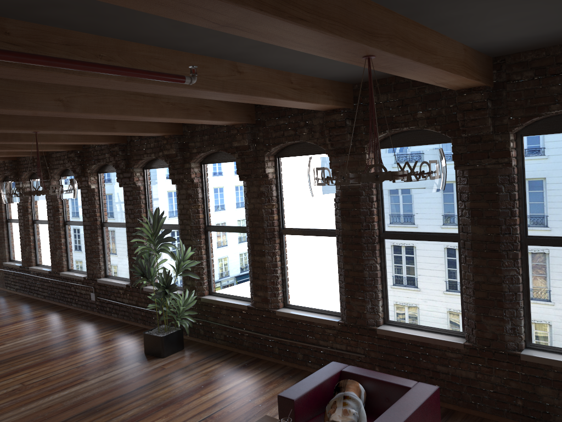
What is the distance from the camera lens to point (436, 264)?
5085 millimetres

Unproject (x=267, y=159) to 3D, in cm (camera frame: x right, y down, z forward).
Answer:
(-17, -37, 626)

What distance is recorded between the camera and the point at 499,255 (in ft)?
14.8

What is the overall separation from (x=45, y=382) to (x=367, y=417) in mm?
4275

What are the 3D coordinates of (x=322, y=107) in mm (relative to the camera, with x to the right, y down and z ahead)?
(433, -847, 5084)

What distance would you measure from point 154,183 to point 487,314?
5.54m

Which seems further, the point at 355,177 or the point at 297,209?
the point at 297,209

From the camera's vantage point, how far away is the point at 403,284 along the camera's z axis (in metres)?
5.34

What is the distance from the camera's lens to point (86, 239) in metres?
9.29

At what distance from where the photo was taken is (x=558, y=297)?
4371 mm

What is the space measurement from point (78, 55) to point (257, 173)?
11.7 feet

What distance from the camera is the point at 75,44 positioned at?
2904mm

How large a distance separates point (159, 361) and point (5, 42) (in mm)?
5116

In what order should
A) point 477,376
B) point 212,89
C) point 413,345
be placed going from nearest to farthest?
1. point 212,89
2. point 477,376
3. point 413,345

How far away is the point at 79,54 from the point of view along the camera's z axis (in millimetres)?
2920

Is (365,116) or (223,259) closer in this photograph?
(365,116)

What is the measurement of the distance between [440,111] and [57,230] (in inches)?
329

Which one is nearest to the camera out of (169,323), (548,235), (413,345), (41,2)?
(41,2)

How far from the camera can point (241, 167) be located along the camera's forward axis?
256 inches

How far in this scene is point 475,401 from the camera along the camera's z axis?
4.74 m

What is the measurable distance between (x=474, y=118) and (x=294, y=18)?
281 cm

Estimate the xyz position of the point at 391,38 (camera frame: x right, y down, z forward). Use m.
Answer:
(0.65, -0.89, 2.87)

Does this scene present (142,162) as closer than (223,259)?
No
